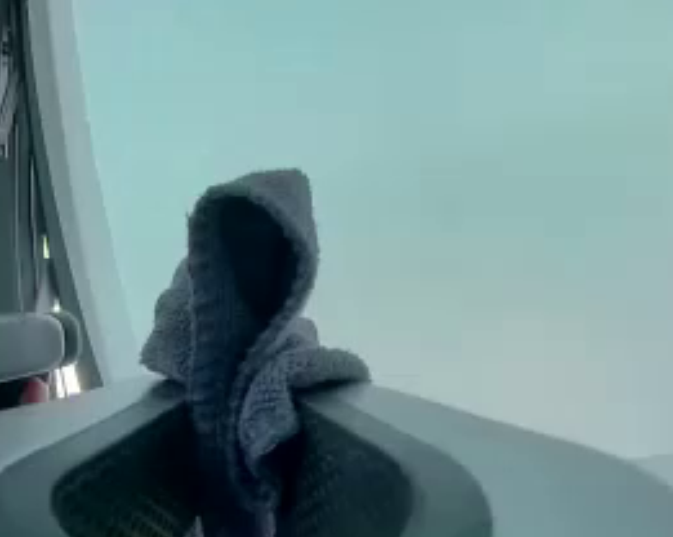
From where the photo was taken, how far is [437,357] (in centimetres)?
33.9

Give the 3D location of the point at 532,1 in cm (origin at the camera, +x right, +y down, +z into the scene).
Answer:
(15.2, -18.4, 23.5)

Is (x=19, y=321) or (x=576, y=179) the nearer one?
(x=19, y=321)

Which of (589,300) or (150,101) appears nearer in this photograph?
(589,300)

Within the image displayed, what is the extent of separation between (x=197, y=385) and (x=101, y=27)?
0.501 meters

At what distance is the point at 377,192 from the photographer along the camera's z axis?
317 millimetres

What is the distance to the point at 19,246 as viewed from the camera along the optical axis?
39.8 cm

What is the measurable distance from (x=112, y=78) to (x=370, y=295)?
0.391m

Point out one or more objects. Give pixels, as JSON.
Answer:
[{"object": "cloth", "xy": [246, 324]}]

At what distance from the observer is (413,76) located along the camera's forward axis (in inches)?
11.02

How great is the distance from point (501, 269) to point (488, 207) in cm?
4.9

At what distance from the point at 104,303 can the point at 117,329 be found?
0.131 feet

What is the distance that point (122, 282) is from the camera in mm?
462

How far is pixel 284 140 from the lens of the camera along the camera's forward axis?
0.331 metres

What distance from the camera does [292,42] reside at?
0.302 m

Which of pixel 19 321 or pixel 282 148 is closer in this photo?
pixel 19 321

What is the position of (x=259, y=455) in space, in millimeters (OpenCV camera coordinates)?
(-16, 43, 87)

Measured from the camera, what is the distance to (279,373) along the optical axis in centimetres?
8.4
